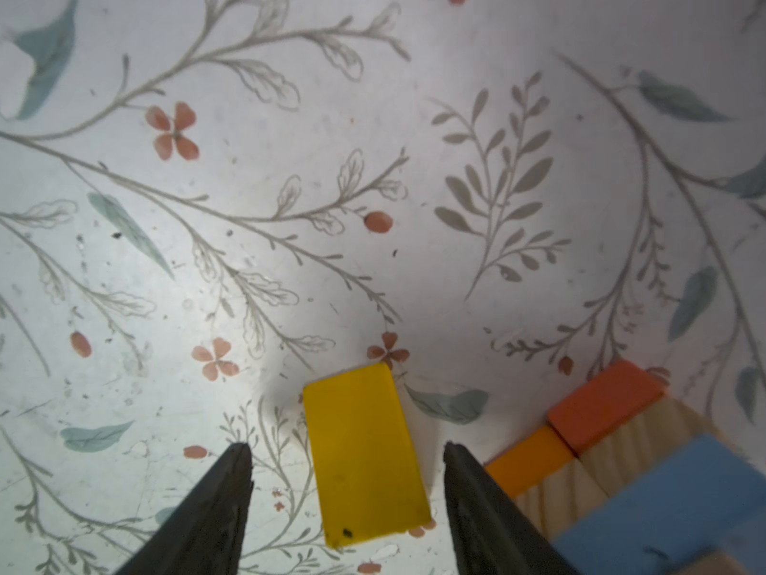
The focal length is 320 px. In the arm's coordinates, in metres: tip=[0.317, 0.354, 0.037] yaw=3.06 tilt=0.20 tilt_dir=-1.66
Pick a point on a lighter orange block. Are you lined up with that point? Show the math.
Lighter orange block: at (528, 460)
Where the gripper would land: (344, 464)
Gap right in the picture ≈ 0.060 m
Gap up in the picture ≈ -0.007 m
Picture right, in the arm's axes = (cos(yaw), sin(yaw)) = (cos(3.06), sin(3.06)) = (-0.997, 0.082)
Picture up, in the arm's axes = (-sin(yaw), cos(yaw)) = (-0.082, -0.997)
Move = gap right * picture right + gap up * picture up = 0.060 * (-0.997, 0.082) + (-0.007) * (-0.082, -0.997) = (-0.059, 0.012) m
Goal = tip + move = (0.317, 0.354) + (-0.059, 0.012) = (0.258, 0.366) m
Length of the move = sqrt((-0.059)^2 + 0.012^2) = 0.060 m
Lined up (within 0.02 m)? 0.060 >= 0.02, so no
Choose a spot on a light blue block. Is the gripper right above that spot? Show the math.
Light blue block: at (687, 508)
Where the gripper would land: (344, 464)
Gap right in the picture ≈ 0.075 m
Gap up in the picture ≈ 0.010 m (as if seen from straight overhead; perspective puts the point's pixel below the landing spot)
Picture right, in the arm's axes = (cos(yaw), sin(yaw)) = (cos(3.06), sin(3.06)) = (-0.997, 0.082)
Picture up, in the arm's axes = (-sin(yaw), cos(yaw)) = (-0.082, -0.997)
Move = gap right * picture right + gap up * picture up = 0.075 * (-0.997, 0.082) + 0.010 * (-0.082, -0.997) = (-0.076, -0.004) m
Goal = tip + move = (0.317, 0.354) + (-0.076, -0.004) = (0.241, 0.350) m
Length of the move = sqrt((-0.076)^2 + (-0.004)^2) = 0.076 m
Lined up (within 0.02 m)? 0.076 >= 0.02, so no
